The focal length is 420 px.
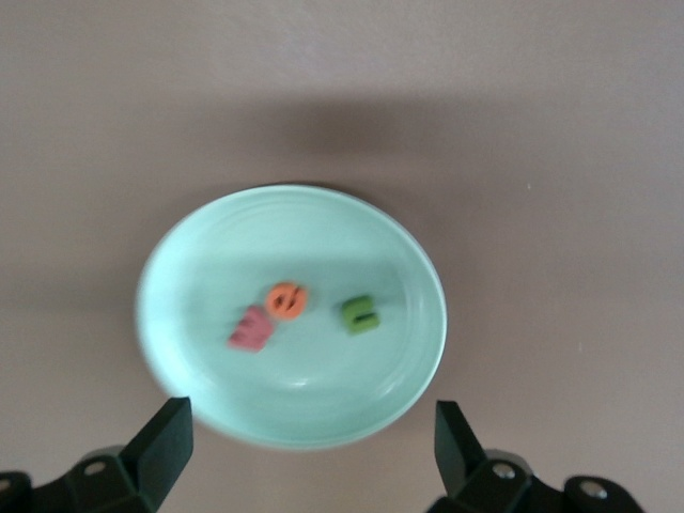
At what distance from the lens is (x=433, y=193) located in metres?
0.26

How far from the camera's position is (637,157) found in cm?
25.0

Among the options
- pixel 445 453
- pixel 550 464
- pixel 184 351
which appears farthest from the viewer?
pixel 550 464

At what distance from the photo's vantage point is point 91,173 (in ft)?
0.84

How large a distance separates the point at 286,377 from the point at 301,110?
189mm

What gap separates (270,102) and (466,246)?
153 millimetres

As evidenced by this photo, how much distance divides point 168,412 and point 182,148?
17.0 centimetres

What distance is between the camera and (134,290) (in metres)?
0.29

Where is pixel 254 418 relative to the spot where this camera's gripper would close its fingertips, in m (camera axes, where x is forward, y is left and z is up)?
(0.149, 0.057, -0.062)

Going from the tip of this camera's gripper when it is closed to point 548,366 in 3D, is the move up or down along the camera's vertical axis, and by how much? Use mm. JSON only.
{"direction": "down", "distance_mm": 22}

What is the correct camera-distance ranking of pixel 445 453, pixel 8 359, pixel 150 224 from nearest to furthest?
pixel 445 453 < pixel 150 224 < pixel 8 359

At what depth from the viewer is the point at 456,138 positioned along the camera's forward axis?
0.25m

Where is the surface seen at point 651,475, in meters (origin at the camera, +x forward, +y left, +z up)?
(0.351, -0.262, -0.185)

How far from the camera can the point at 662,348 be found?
302mm

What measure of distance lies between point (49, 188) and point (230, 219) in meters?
0.12

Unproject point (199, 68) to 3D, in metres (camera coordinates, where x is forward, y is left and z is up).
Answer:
(0.234, 0.083, 0.108)

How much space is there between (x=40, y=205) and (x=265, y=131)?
0.16m

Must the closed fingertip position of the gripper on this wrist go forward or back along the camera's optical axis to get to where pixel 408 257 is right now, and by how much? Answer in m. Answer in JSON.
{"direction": "forward", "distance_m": 0.095}

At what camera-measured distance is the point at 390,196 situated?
26.1 centimetres

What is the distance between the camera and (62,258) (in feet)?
0.92

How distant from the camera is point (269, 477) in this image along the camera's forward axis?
14.09 inches

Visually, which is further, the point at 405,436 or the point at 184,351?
the point at 405,436

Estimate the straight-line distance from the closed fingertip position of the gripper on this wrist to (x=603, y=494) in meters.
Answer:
0.10

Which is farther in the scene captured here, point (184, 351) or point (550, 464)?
point (550, 464)

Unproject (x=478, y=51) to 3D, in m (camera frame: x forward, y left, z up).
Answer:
(0.229, -0.074, 0.115)

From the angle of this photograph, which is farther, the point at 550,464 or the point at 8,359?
the point at 550,464

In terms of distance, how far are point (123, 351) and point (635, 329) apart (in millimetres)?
378
